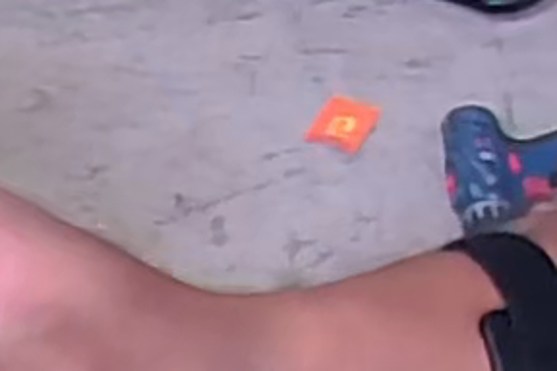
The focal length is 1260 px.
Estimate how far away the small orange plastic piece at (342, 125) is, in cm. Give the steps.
Edge pixels: (315, 115), (373, 133)
Real span ≈ 5.5 cm
Span in pixels = √((373 - 315)² + (133 - 115)²) = 61 px
Depth = focal length × real span / span in pixels = 1260 × 5.5 / 61 = 113.6 cm
